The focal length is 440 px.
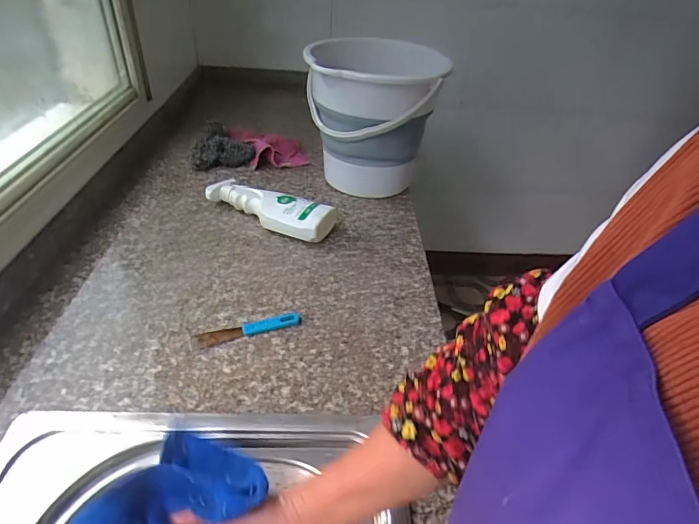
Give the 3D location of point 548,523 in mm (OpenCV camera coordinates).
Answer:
(76, 99, 164)

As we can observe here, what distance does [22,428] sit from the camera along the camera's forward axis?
438mm

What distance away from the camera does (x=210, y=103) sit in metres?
1.181

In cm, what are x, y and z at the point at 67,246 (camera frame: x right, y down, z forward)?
(-39.9, -2.2, 62.9)

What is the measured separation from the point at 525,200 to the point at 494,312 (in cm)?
130.1

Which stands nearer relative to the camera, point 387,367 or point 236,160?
point 387,367

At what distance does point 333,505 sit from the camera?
0.340 metres

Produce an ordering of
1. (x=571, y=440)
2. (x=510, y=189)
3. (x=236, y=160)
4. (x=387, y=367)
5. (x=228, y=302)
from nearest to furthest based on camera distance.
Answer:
(x=571, y=440)
(x=387, y=367)
(x=228, y=302)
(x=236, y=160)
(x=510, y=189)

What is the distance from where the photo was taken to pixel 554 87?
1126mm

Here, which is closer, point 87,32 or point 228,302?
point 228,302

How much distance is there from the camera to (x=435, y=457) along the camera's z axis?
315mm

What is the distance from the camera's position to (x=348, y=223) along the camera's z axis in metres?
0.747

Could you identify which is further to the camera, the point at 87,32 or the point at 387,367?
the point at 87,32

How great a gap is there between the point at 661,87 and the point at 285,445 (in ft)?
4.999

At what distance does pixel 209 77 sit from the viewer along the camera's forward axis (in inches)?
42.31

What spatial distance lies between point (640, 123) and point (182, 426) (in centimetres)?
158.1

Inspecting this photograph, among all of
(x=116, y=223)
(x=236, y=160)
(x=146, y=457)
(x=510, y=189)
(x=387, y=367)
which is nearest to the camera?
(x=146, y=457)

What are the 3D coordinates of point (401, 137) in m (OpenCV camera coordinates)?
(0.083, -0.201, 0.696)

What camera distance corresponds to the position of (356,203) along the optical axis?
0.784 m

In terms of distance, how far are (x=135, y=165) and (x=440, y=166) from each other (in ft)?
2.762

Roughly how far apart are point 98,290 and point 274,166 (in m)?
0.380

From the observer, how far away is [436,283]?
5.416 ft

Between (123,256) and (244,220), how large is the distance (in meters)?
0.187
